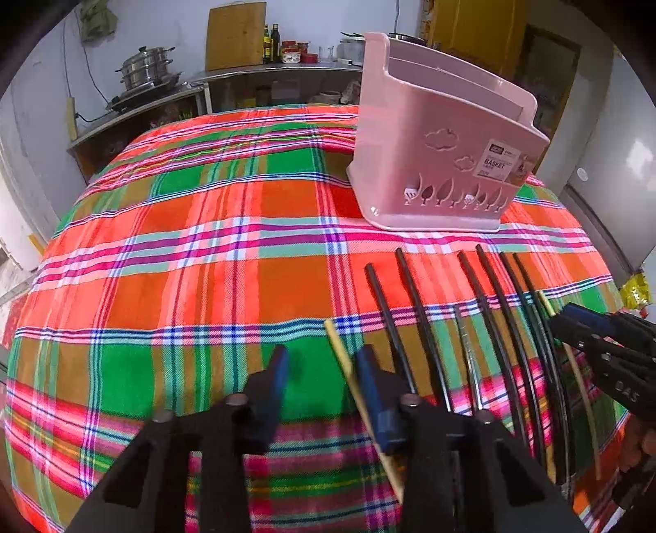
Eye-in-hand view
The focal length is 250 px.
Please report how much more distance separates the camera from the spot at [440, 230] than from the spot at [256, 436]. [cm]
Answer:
The extra depth of the spot at [440, 230] over the spot at [256, 436] is 12.5 centimeters.
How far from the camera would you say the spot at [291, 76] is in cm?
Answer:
The distance from the camera to the spot at [291, 76] is 103.5 centimeters.
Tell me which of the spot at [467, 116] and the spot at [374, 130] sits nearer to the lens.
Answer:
Checking the spot at [467, 116] against the spot at [374, 130], the one with less depth is the spot at [467, 116].
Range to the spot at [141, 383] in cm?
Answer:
Seen from the camera, the spot at [141, 383] lies at a depth of 10.6 centimeters.
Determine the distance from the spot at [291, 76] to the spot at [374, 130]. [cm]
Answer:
The direct distance between the spot at [291, 76] and the spot at [374, 130] works out to 139.8 centimeters.
